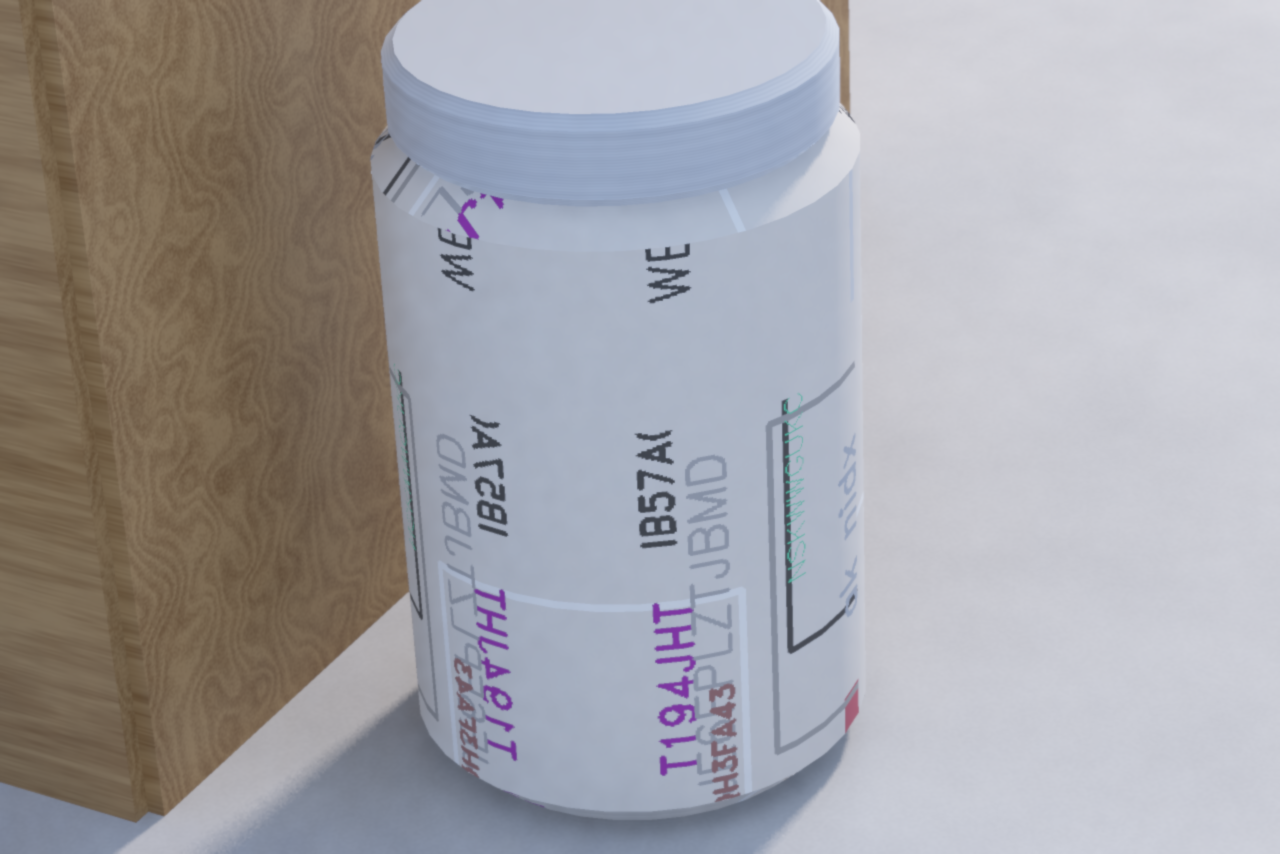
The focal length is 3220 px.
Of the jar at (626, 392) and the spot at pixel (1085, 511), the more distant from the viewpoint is the spot at pixel (1085, 511).
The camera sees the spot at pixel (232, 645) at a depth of 22 inches.
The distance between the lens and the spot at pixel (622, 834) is 21 inches.
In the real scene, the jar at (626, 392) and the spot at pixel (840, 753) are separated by 4 inches, point to point.
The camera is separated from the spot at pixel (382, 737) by 22 inches.
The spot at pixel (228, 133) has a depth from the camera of 20 inches.
